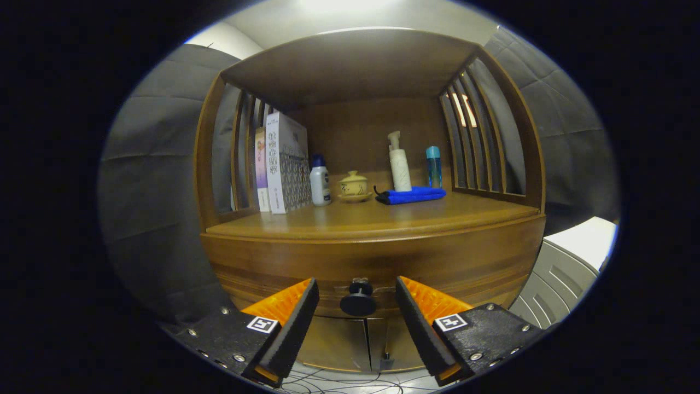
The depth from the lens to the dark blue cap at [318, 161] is 39.9 cm.
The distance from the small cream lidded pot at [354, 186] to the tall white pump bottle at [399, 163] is 13.3 cm.
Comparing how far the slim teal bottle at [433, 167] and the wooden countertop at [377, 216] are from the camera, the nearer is the wooden countertop.
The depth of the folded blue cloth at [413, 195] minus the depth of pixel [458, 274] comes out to 17.4 cm.
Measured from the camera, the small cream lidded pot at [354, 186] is 40.4 cm away.
